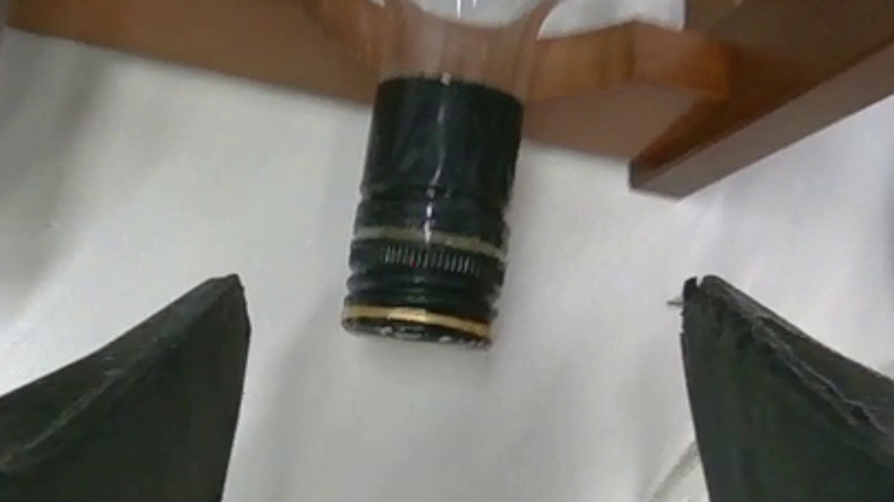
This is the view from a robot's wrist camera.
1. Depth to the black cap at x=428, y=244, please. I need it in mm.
167mm
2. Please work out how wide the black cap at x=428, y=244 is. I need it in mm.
26mm
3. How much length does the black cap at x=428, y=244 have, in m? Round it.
0.05m
